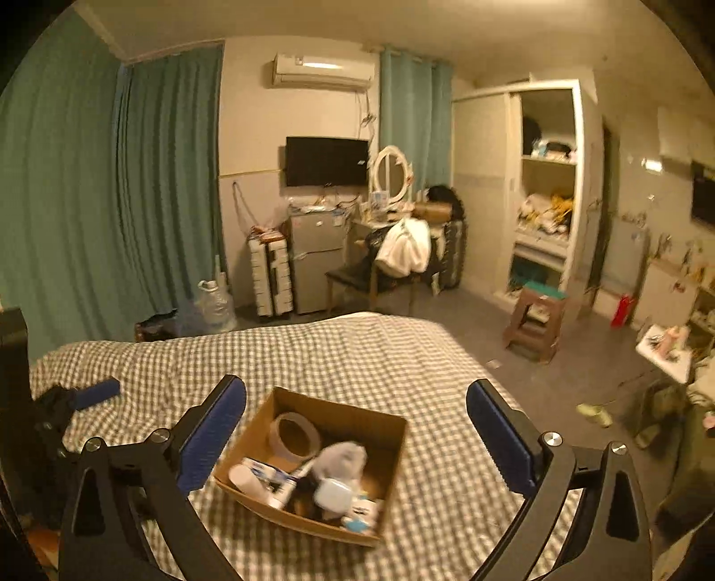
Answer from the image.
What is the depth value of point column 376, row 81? 204.3 cm
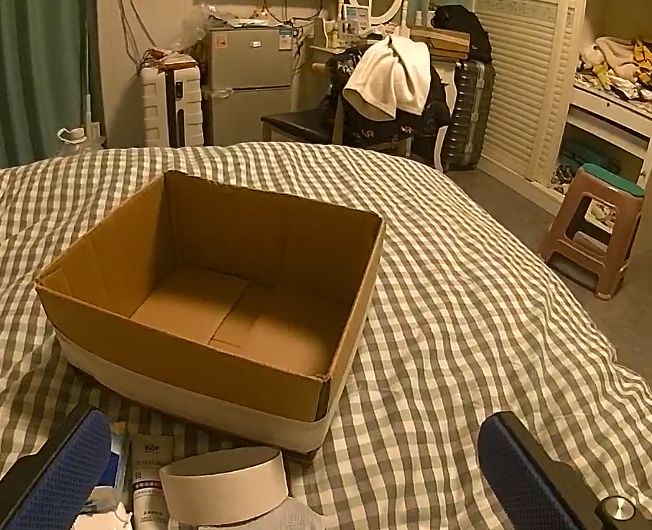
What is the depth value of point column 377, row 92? 133.4 cm
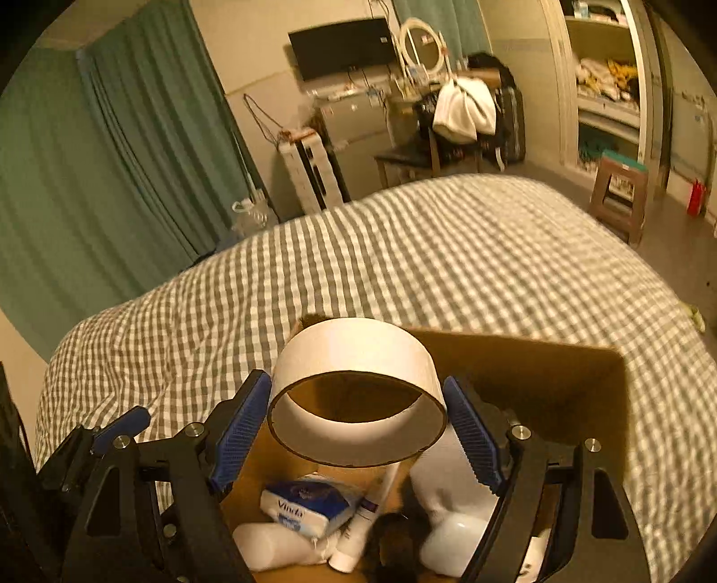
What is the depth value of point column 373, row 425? 14.8 cm
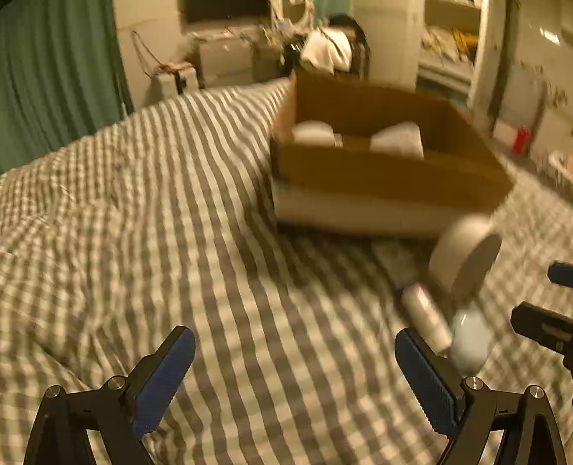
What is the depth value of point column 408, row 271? 20.7 cm
